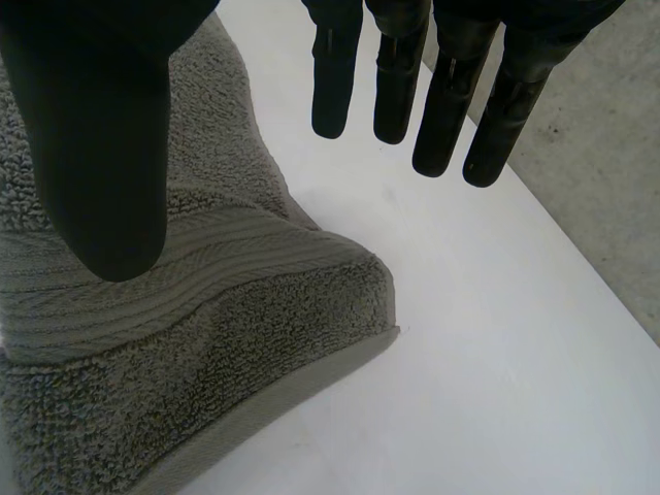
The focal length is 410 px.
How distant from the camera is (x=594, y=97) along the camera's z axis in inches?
20.99

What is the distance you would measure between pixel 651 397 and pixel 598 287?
152 mm

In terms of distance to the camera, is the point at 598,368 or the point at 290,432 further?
the point at 598,368

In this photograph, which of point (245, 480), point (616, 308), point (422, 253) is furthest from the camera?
point (616, 308)

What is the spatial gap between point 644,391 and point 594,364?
9.1 cm

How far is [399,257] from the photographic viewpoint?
13.11 inches

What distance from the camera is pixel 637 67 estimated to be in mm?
498

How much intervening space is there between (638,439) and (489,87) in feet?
1.580

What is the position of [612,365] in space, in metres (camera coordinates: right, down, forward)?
(0.318, 0.135, 0.447)

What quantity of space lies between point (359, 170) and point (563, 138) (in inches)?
14.72

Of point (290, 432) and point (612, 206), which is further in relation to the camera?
point (612, 206)

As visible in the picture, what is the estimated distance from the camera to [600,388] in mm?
404

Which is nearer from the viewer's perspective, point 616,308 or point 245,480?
point 245,480

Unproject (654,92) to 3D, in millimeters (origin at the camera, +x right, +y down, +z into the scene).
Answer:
(403, -187, 495)

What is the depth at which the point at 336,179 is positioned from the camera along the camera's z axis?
0.344 meters

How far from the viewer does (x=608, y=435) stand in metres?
0.365

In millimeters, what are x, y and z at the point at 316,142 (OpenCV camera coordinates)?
(-9, -90, 360)

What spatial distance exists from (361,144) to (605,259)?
424mm

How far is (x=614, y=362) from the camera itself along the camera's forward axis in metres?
0.454

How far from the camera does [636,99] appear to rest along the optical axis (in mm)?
507

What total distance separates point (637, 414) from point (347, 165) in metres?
0.396

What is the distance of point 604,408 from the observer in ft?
1.273

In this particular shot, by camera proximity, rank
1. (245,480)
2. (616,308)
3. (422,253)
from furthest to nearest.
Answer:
(616,308)
(422,253)
(245,480)
